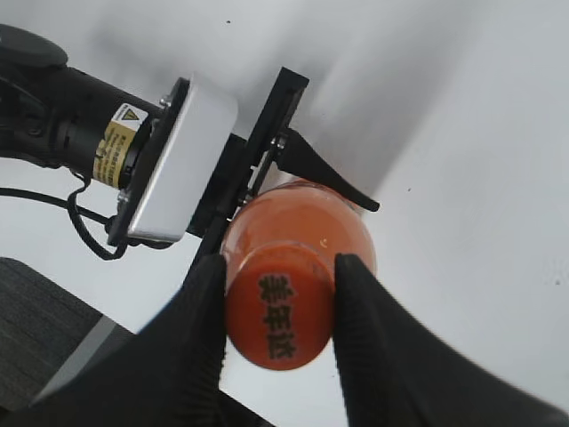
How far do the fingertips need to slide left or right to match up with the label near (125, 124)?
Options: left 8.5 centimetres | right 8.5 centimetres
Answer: left 8.5 centimetres
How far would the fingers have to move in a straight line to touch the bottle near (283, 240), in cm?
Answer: 1.6 centimetres
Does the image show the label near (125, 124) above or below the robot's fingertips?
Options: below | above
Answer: above
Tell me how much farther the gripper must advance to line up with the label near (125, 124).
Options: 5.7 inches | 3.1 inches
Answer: 5.7 inches
